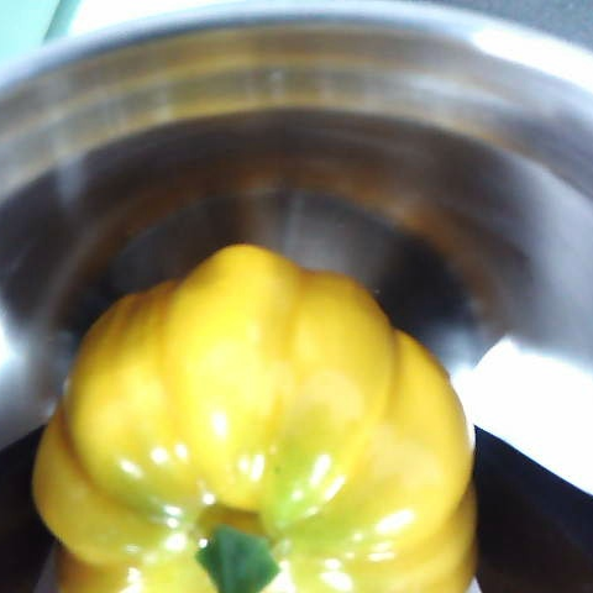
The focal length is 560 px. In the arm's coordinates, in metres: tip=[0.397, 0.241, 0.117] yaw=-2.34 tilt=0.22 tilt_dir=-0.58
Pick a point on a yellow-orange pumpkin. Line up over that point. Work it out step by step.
Yellow-orange pumpkin: at (246, 372)
Spot straight below the gripper: (260, 428)
Gap right in the picture: about -0.001 m
Gap up in the picture: about 0.027 m
Picture right, in the arm's axes = (cos(yaw), sin(yaw)) = (cos(-2.34), sin(-2.34)) = (-0.696, -0.718)
Picture up, in the arm's axes = (-sin(yaw), cos(yaw)) = (0.718, -0.696)
Move = gap right * picture right + gap up * picture up = -0.001 * (-0.696, -0.718) + 0.027 * (0.718, -0.696) = (0.020, -0.018) m
Goal = tip + move = (0.397, 0.241) + (0.020, -0.018) = (0.417, 0.223) m
Distance to move = sqrt(0.020^2 + (-0.018)^2) = 0.027 m
Lined up before moving (within 0.02 m)? 0.027 >= 0.02, so no
